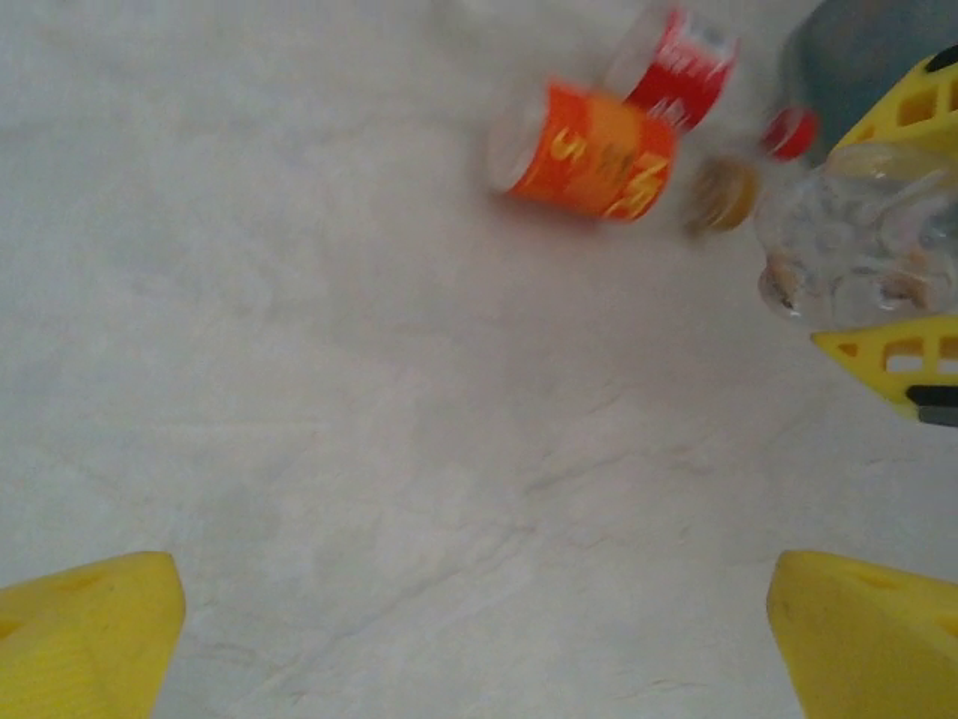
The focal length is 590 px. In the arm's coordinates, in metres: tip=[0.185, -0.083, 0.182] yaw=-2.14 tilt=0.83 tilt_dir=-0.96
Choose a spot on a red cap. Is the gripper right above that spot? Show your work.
Red cap: at (789, 135)
Spot straight below the gripper: (318, 557)
Gap right in the picture ≈ 0.260 m
Gap up in the picture ≈ 0.240 m
Picture right, in the arm's axes = (cos(yaw), sin(yaw)) = (cos(-2.14), sin(-2.14)) = (-0.539, -0.842)
Picture up, in the arm's axes = (-sin(yaw), cos(yaw)) = (0.842, -0.539)
Move = gap right * picture right + gap up * picture up = 0.260 * (-0.539, -0.842) + 0.240 * (0.842, -0.539) = (0.062, -0.348) m
Goal = tip + move = (0.185, -0.083) + (0.062, -0.348) = (0.247, -0.431) m
Distance to move = sqrt(0.062^2 + (-0.348)^2) = 0.353 m
Lined up (within 0.02 m)? 0.353 >= 0.02, so no
